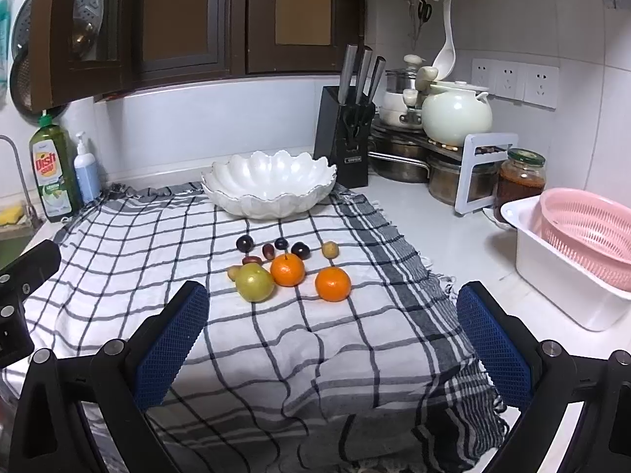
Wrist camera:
Input: Looking at this image, is the black knife block at (343,146) placed to the right or the left of the cream pot at (455,110)?
Output: Left
Input: In relation to the cream pot at (455,110), is the pink strainer at (586,221) right or left in the image?
Output: Right
Input: Looking at the gripper camera image, is the apple at (253,281) narrower than 98 mm?
Output: Yes
Input: In camera terms, the target is the apple at (253,281): what left/right, up/down and forward/back move should the small yellow-brown round fruit at (329,248) make to get there? A rough figure will do.
Output: Left: 90 mm, down: 23 mm and back: 105 mm
Input: In the picture, would the sauce jar at (520,179) be moved right or left to get to the apple at (253,281)?
Output: Left
Input: If the robot picked up the sauce jar at (520,179) and carried it over to the apple at (253,281), would it move up or down in the image?
Output: Down
Input: If a person carried the small yellow-brown round fruit at (329,248) to the black knife block at (343,146), would they be moving it farther from the camera or closer to the camera?
Output: Farther
